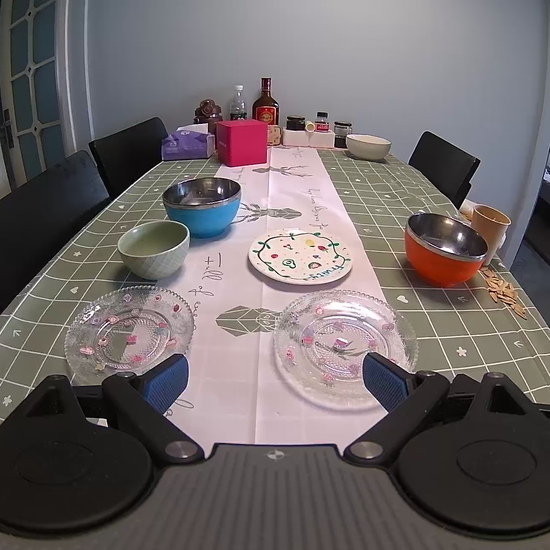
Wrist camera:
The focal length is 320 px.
### In which direction, right or left, would the white bowl at 368,146 travel across the frame if it were brought toward the middle?
left

### Which side of the image has the white bowl at 368,146 in it, left or right?
right

